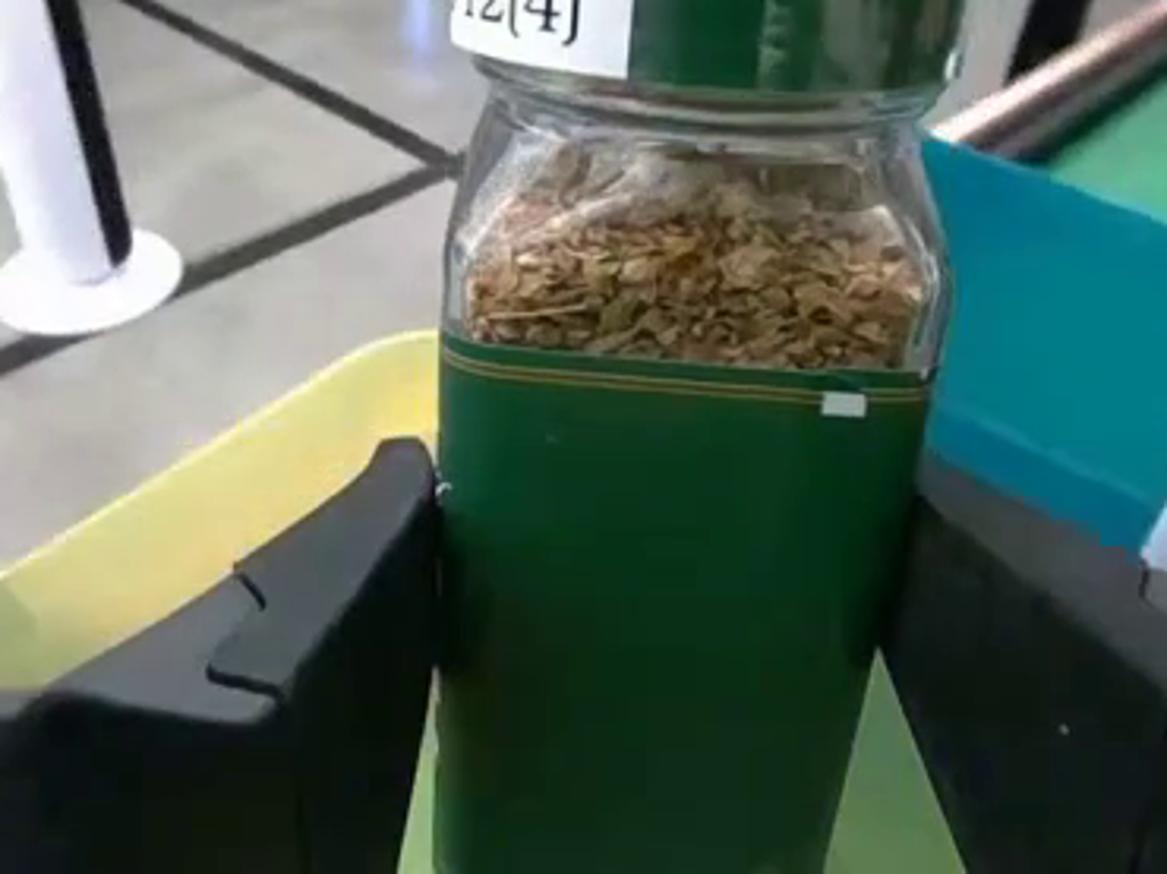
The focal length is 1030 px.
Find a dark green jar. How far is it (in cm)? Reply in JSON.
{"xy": [711, 36], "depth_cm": 7.3}
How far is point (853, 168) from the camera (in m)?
0.081
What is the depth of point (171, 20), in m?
2.670
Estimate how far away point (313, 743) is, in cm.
6.1
